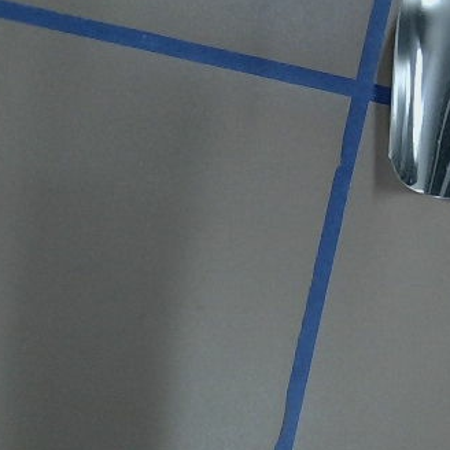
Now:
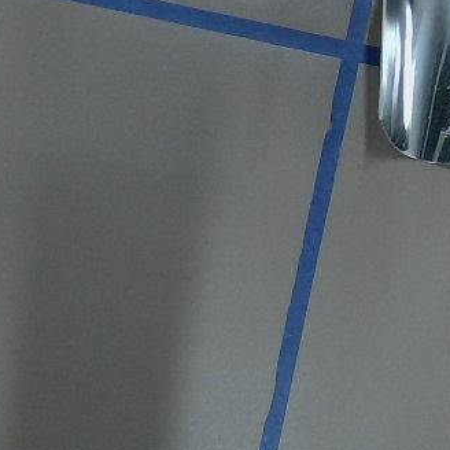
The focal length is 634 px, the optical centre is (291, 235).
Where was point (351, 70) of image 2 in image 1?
[361, 108]
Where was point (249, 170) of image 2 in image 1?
[260, 204]
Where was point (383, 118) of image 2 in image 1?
[392, 154]
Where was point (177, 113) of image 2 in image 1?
[191, 147]
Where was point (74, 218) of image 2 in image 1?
[89, 249]
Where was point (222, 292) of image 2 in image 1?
[234, 322]
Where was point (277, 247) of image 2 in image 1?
[288, 278]
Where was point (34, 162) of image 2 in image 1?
[51, 194]
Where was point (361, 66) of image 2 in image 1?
[371, 104]
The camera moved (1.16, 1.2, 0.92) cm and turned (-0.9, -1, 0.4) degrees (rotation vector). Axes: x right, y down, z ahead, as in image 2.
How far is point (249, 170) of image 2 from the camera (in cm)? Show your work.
Same point in image 1: (260, 204)
Lens distortion: small
With the camera's turn undone = (260, 204) rotated by (0.9, 1, -0.4) degrees = (271, 194)
Parallax in y = 194 - 170 = 24 px
Pixels from centre = 194 - 235 = -41 px
Depth = (focal length × move down - pixels from centre × move ahead) / parallax = (634 × 1.2 - (-41) × 0.92) / 24 = (760.8 - (-37.72)) / 24 = 798.52 / 24 = 33.3 cm
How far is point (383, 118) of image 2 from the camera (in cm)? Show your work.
Same point in image 1: (392, 154)
Lens distortion: small
With the camera's turn undone = (392, 154) rotated by (0.9, 1, -0.4) degrees = (403, 143)
Parallax in y = 143 - 118 = 25 px
Pixels from centre = 143 - 235 = -92 px
Depth = (focal length × move down - pixels from centre × move ahead) / parallax = (634 × 1.2 - (-92) × 0.92) / 25 = (760.8 - (-84.64)) / 25 = 845.44 / 25 = 33.8 cm
